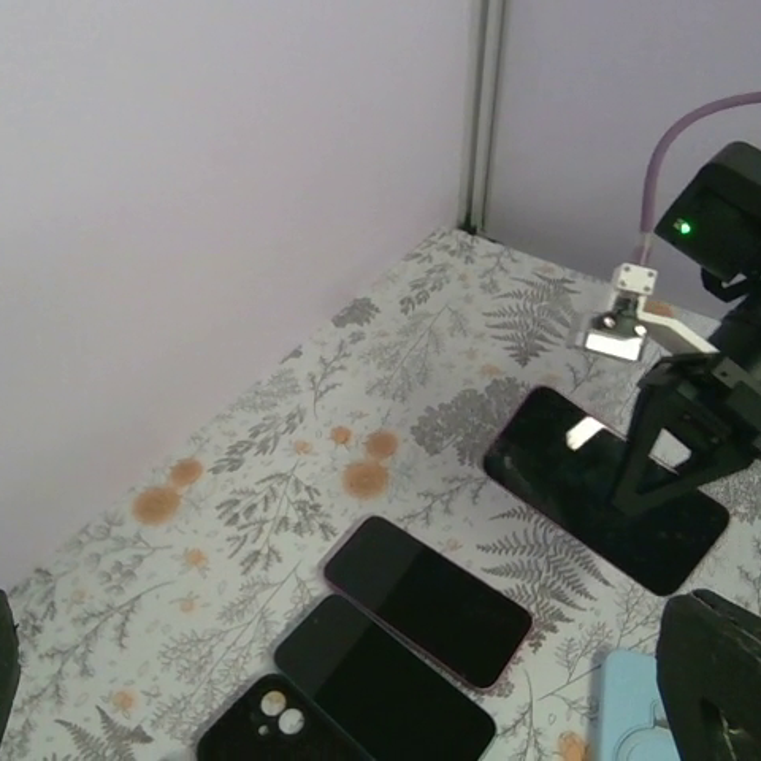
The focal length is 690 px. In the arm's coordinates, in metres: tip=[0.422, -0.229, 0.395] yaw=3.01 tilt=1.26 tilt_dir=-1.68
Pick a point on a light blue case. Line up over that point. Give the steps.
Light blue case: at (631, 717)
Going straight down, the gripper lands: below the image
Gap right in the image: about 0.156 m
Gap up in the image: about 0.123 m
Image right, in the arm's axes = (cos(yaw), sin(yaw)) = (cos(3.01), sin(3.01)) = (-0.991, 0.131)
Image up, in the arm's axes = (-sin(yaw), cos(yaw)) = (-0.131, -0.991)
Move = gap right * image right + gap up * image up = 0.156 * (-0.991, 0.131) + 0.123 * (-0.131, -0.991) = (-0.171, -0.101) m
New position = tip + move = (0.422, -0.229) + (-0.171, -0.101) = (0.251, -0.330) m
Distance to move = sqrt((-0.171)^2 + (-0.101)^2) = 0.199 m
Already lined up (within 0.02 m)? 0.199 >= 0.02, so no
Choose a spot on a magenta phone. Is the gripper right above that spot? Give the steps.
Magenta phone: at (446, 611)
Going straight down, the gripper lands: below the image
Gap right in the image: about 0.050 m
Gap up in the image: about 0.200 m
Image right, in the arm's axes = (cos(yaw), sin(yaw)) = (cos(3.01), sin(3.01)) = (-0.991, 0.131)
Image up, in the arm's axes = (-sin(yaw), cos(yaw)) = (-0.131, -0.991)
Move = gap right * image right + gap up * image up = 0.050 * (-0.991, 0.131) + 0.200 * (-0.131, -0.991) = (-0.076, -0.192) m
New position = tip + move = (0.422, -0.229) + (-0.076, -0.192) = (0.346, -0.421) m
Distance to move = sqrt((-0.076)^2 + (-0.192)^2) = 0.206 m
Lined up (within 0.02 m)? 0.206 >= 0.02, so no
